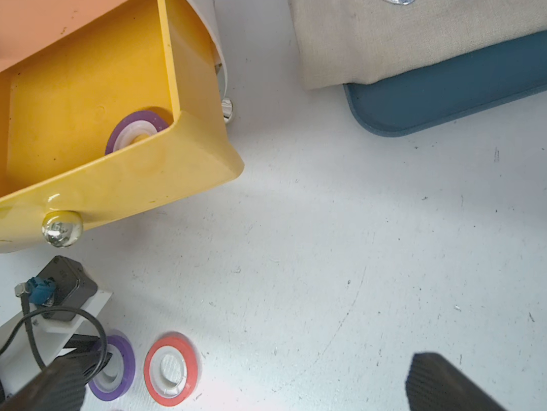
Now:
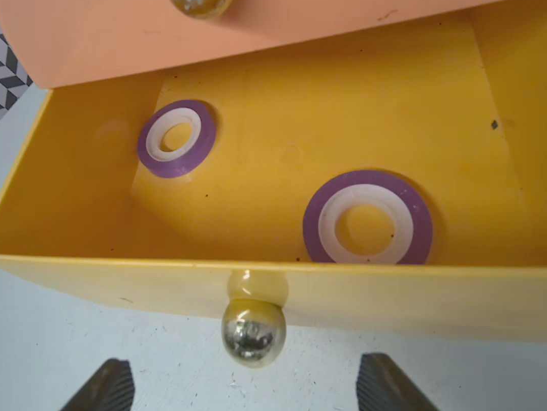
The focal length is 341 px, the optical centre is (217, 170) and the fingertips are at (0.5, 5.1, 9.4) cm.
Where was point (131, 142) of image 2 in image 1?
[0, 131]
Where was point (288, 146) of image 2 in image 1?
[98, 108]
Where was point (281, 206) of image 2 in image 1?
[102, 146]
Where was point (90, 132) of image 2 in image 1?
out of view
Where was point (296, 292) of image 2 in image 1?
[75, 195]
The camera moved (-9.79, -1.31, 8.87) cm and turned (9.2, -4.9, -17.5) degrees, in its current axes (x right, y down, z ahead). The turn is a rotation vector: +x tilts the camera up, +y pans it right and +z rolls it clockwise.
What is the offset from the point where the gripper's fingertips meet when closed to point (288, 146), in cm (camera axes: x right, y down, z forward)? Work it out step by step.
Same point in image 1: (98, 108)
Lens distortion: small
Without the rotation = (98, 108) rotated by (-9.2, 4.9, 17.5) degrees = (147, 136)
Parallax in x = 147 − 288 = -141 px
Pixels from centre = 147 − 217 = -70 px
Depth = (focal length × move right − pixels from centre × move ahead) / parallax = (341 × (-9.79) − (-70) × 8.87) / (-141) = (-3338.39 − (-620.9)) / (-141) = -2717.49 / (-141) = 19.3 cm
Right of the camera = (x − centre x) × depth / focal length = (288 − 217) × 19.3 / 341 = 4.0 cm
Down from the camera = (y − centre y) × depth / focal length = (146 − 170) × 19.3 / 341 = -1.4 cm
Offset = (right, down, depth) − fingertips = (4.0, -1.4, 19.3) − (0.5, 5.1, 9.4) = (3.5, -6.5, 9.9) cm
Would the fingertips close on that exact spot? no
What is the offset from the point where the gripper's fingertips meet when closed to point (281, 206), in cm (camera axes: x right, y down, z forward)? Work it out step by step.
Same point in image 1: (102, 146)
Lens distortion: small
Without the rotation = (102, 146) rotated by (-9.2, 4.9, 17.5) degrees = (138, 172)
Parallax in x = 138 − 281 = -143 px
Pixels from centre = 138 − 217 = -79 px
Depth = (focal length × move right − pixels from centre × move ahead) / parallax = (341 × (-9.79) − (-79) × 8.87) / (-143) = (-3338.39 − (-700.73)) / (-143) = -2637.66 / (-143) = 18.4 cm
Right of the camera ≈ 3.5 cm
Down from the camera ≈ 1.8 cm
Offset = (right, down, depth) − fingertips = (3.5, 1.8, 18.4) − (0.5, 5.1, 9.4) = (3.0, -3.3, 9.0) cm
Would the fingertips close on that exact spot? no
